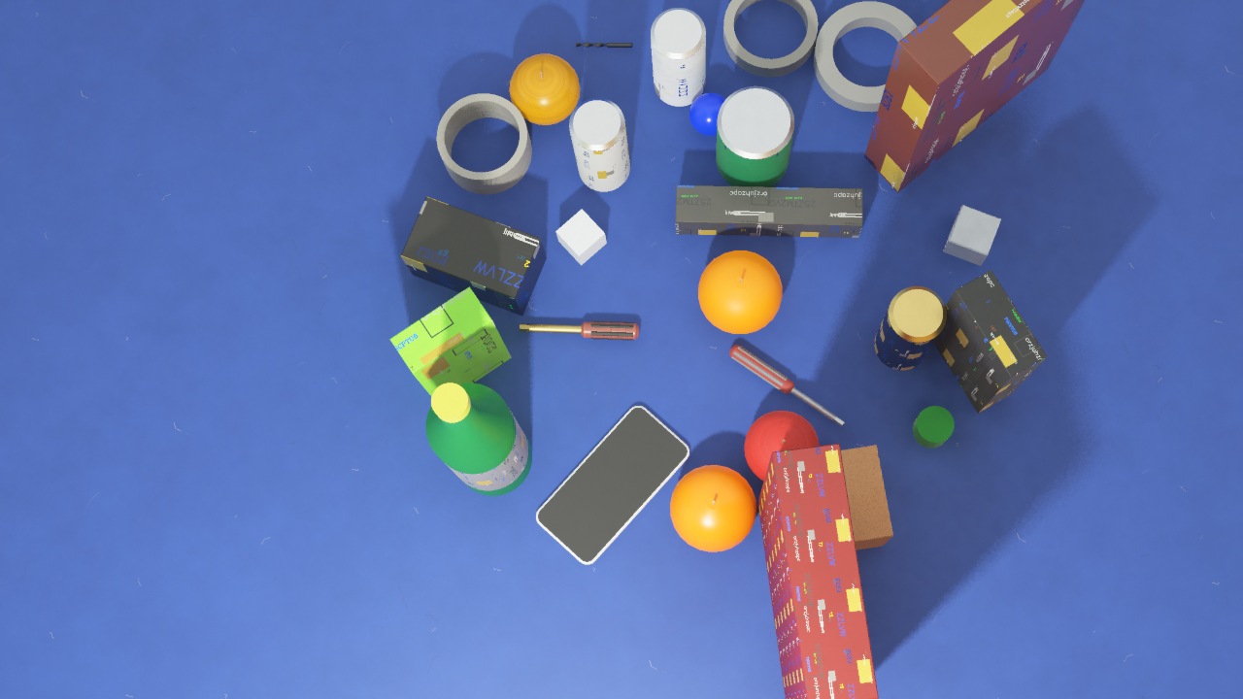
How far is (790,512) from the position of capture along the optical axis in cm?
129.5

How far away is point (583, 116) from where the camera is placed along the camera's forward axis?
1571 mm

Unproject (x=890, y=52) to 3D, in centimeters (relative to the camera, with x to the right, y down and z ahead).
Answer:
(27.7, -30.6, 171.3)

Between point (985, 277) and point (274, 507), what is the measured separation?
2.362 ft

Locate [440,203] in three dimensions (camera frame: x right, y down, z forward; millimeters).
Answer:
(-177, -143, 1623)

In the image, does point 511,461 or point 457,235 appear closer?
point 511,461

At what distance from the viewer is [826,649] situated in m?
1.271

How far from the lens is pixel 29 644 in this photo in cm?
162.0

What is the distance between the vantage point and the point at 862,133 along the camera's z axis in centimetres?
169.5

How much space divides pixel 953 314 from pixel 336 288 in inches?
24.25

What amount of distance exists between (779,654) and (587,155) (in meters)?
0.510

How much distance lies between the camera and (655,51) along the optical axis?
1.597 metres

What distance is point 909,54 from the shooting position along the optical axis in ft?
4.596

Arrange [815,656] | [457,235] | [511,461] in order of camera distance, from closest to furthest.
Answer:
1. [815,656]
2. [511,461]
3. [457,235]

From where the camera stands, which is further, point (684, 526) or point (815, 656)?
point (684, 526)

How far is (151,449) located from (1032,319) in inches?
34.87

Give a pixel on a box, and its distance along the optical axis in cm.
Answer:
(452, 344), 150.1 cm

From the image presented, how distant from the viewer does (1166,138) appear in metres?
1.680

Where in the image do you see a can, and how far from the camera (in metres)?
(910, 327), 1.512 metres
